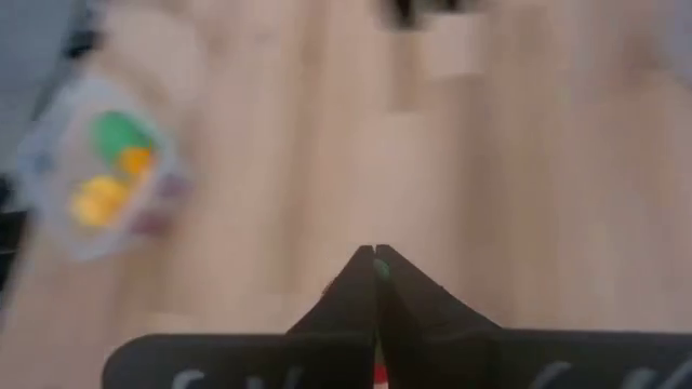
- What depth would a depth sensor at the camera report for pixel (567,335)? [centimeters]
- 3.5 centimeters
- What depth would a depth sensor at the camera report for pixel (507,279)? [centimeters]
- 21.1 centimeters
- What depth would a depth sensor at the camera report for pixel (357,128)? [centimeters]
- 28.1 centimeters
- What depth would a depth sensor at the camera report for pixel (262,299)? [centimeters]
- 25.9 centimeters
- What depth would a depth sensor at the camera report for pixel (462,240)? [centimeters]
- 22.7 centimeters
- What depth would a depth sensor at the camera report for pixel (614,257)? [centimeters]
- 19.7 centimeters
